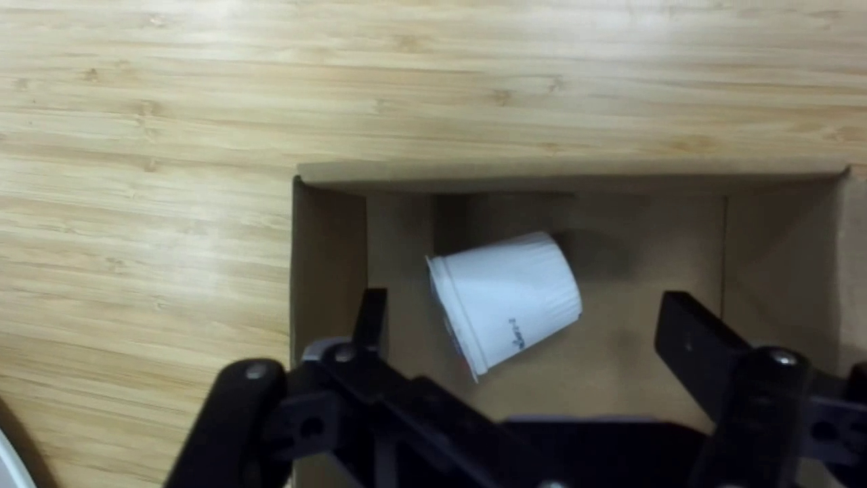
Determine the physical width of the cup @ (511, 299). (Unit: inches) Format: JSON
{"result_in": 2}
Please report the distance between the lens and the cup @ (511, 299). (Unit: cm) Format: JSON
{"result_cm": 17}
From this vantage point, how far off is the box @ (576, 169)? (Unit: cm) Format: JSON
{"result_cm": 13}
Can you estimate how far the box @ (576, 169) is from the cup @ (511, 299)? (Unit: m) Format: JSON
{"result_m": 0.05}
